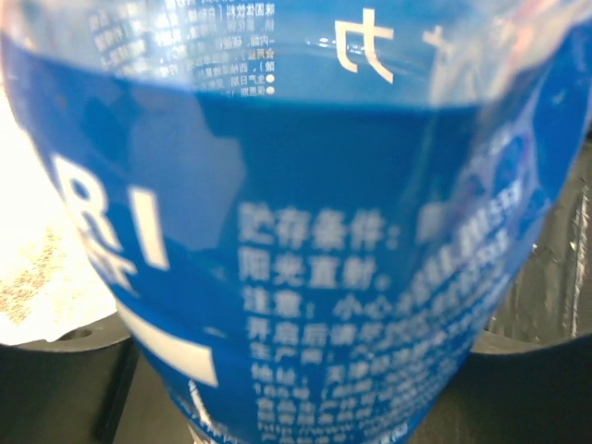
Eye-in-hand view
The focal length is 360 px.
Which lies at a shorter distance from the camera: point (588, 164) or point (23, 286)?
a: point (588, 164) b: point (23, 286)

b

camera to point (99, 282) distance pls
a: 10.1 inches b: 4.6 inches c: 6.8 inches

a

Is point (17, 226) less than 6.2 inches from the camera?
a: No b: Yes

a

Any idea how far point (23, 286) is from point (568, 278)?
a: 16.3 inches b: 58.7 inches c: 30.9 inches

a

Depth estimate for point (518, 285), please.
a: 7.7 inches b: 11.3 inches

b

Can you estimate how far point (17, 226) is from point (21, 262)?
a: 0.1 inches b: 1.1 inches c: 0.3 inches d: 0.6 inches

b

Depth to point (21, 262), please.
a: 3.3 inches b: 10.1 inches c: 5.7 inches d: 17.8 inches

b

